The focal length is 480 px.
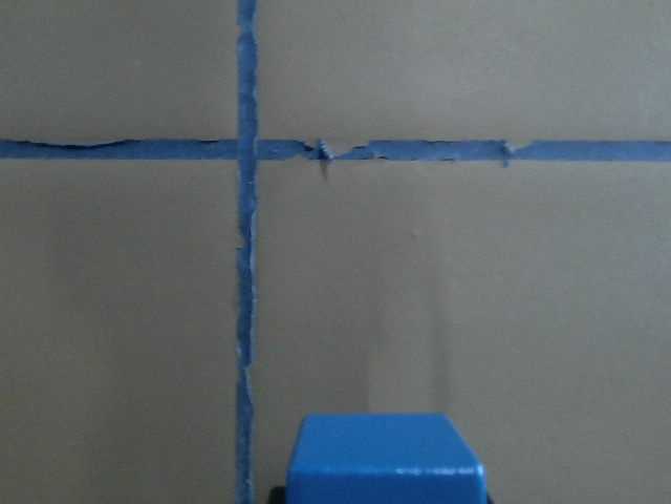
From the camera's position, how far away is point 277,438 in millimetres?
228

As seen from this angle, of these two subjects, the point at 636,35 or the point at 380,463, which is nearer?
the point at 380,463

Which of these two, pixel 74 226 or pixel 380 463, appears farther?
pixel 74 226

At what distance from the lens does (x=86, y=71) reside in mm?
237

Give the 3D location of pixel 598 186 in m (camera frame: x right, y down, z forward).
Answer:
(0.127, -0.031, 0.235)

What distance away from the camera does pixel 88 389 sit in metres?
0.229

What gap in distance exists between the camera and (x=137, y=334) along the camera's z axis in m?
0.231

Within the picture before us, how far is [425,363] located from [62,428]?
174mm

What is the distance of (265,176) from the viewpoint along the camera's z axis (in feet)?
0.770

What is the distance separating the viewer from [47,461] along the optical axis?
227 millimetres

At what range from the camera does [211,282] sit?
9.13 inches

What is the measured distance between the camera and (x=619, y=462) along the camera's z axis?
0.228m

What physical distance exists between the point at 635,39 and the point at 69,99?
0.920 ft

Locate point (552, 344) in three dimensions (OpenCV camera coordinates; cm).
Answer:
(10.3, 4.5, 23.1)

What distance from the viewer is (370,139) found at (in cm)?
23.6

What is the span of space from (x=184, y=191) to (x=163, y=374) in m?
0.088

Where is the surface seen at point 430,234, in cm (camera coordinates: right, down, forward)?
(4.5, -0.8, 23.3)

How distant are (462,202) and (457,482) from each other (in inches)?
5.57

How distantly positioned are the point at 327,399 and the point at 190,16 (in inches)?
7.80

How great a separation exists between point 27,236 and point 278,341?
0.430 feet

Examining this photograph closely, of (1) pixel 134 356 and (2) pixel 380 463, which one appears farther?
(1) pixel 134 356
